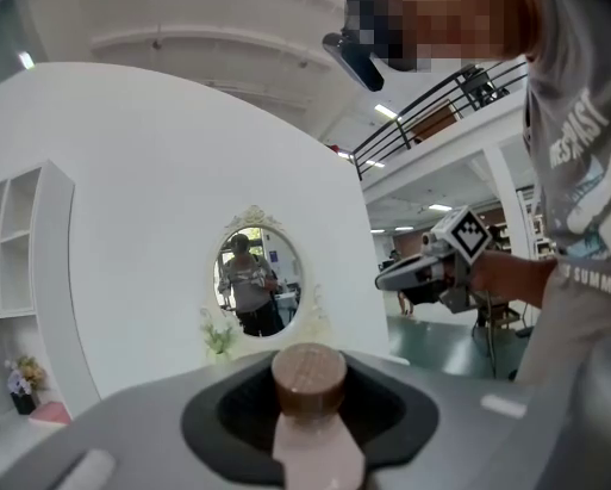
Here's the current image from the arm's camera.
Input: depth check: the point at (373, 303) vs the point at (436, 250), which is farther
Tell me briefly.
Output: It would be the point at (373, 303).
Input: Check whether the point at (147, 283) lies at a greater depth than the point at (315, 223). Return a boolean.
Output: False
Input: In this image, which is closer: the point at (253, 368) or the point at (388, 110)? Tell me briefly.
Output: The point at (253, 368) is closer.
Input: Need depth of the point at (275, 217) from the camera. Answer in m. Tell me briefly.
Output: Somewhere near 1.056 metres.
